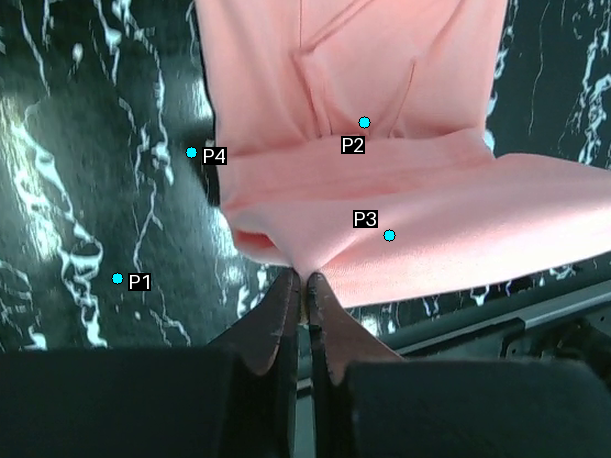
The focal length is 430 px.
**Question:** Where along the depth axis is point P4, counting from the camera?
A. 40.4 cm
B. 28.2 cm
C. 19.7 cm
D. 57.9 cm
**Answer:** B

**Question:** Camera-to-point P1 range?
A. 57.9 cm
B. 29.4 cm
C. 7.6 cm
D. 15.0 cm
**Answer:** B

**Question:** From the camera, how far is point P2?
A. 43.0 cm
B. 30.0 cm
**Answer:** B

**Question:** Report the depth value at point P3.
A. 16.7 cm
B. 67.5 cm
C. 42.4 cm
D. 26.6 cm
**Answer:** A

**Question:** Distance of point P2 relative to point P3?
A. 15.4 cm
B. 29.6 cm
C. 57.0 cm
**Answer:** A

